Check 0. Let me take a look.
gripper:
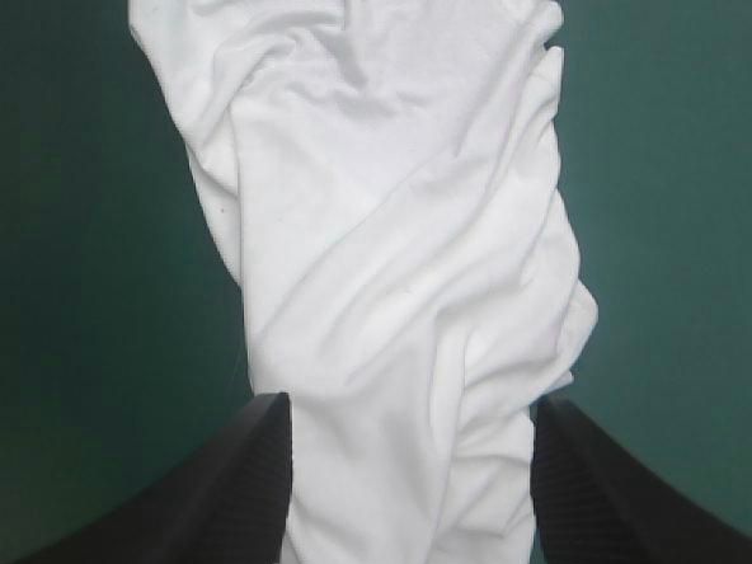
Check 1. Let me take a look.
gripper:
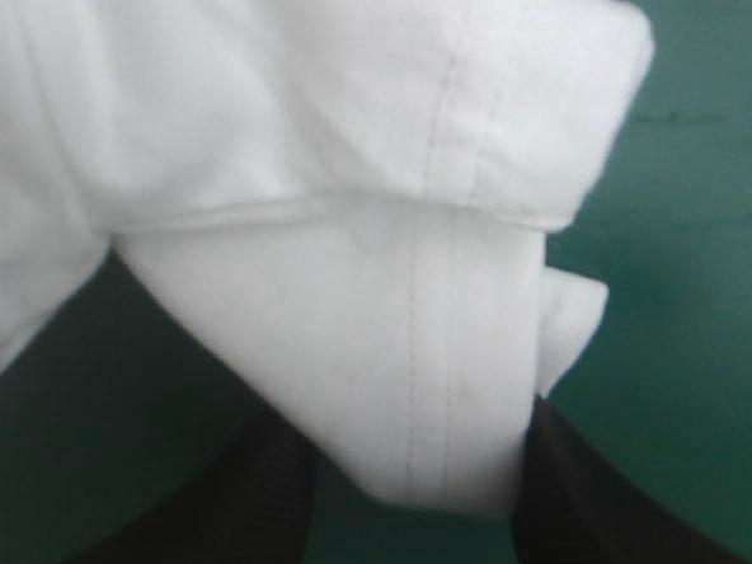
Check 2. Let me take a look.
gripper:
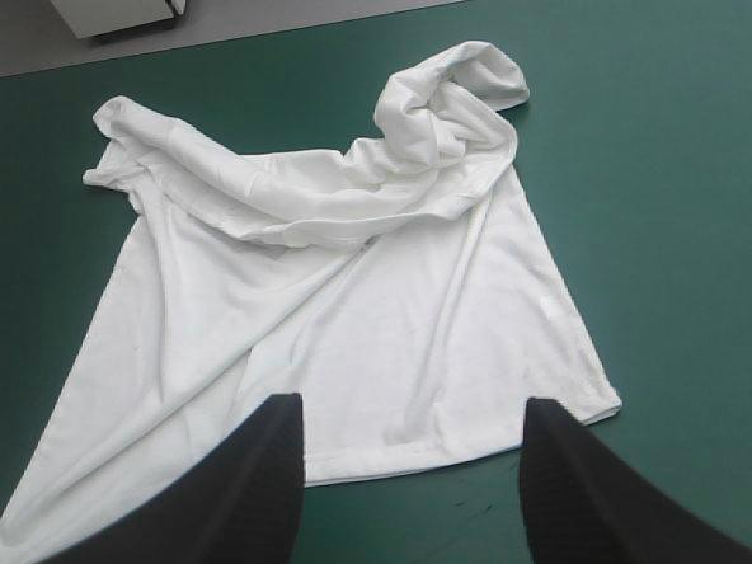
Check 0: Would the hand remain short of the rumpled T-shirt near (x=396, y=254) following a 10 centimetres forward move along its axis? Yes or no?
Yes
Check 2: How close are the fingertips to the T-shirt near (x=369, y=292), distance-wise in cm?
40 centimetres
